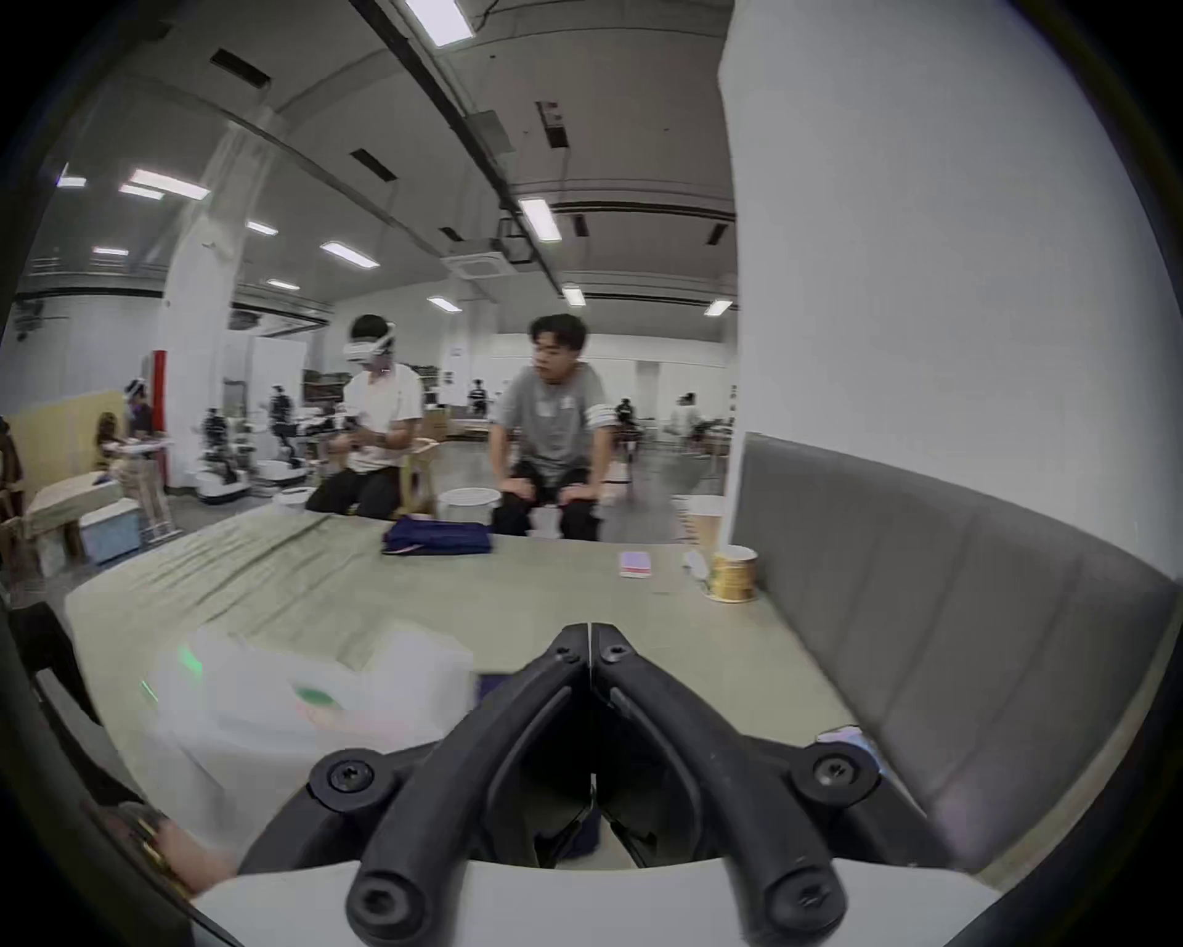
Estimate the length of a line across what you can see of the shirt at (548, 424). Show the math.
Actual span ~ 49.7 cm
Opposite edges: (520, 458), (595, 372)
Apparent span = sqrt((595 - 520)**2 + (458 - 372)**2) = 114 px
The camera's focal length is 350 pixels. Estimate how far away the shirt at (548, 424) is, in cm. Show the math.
Depth = focal length * actual span / apparent span = 350 * 49.7 / 114 = 152.6 cm
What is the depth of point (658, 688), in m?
0.071
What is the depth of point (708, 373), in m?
7.522
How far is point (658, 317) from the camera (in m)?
7.553
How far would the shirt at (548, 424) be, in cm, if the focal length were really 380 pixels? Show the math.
Depth = focal length * actual span / apparent span = 380 * 49.7 / 114 = 165.7 cm
